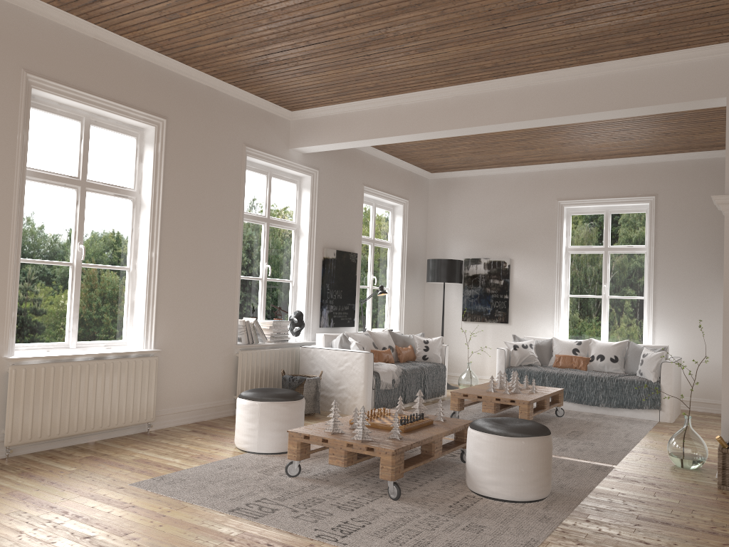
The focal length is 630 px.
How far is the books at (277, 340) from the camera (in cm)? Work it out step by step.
Endpoints: (268, 340), (289, 339)
True size ≈ 22.3 cm
Size in pixels = √((289 - 268)² + (340 - 339)²) = 21 px
Distance from the camera = focal length · true size / size in pixels = 630 · 22.3 / 21 = 669.0 cm
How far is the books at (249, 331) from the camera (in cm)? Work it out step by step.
Endpoints: (247, 319), (250, 344)
True size ≈ 24.5 cm
Size in pixels = √((250 - 247)² + (344 - 319)²) = 25 px
Distance from the camera = focal length · true size / size in pixels = 630 · 24.5 / 25 = 617.4 cm
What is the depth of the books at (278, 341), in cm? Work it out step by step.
Endpoints: (267, 341), (288, 341)
True size ≈ 22.1 cm
Size in pixels = 288 - 267 = 21 px
Distance from the camera = focal length · true size / size in pixels = 630 · 22.1 / 21 = 663.0 cm
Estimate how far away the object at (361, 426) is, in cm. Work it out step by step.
Endpoints: (362, 406), (371, 441)
True size ≈ 21.4 cm
Size in pixels = √((371 - 362)² + (441 - 406)²) = 36 px
Distance from the camera = focal length · true size / size in pixels = 630 · 21.4 / 36 = 374.5 cm
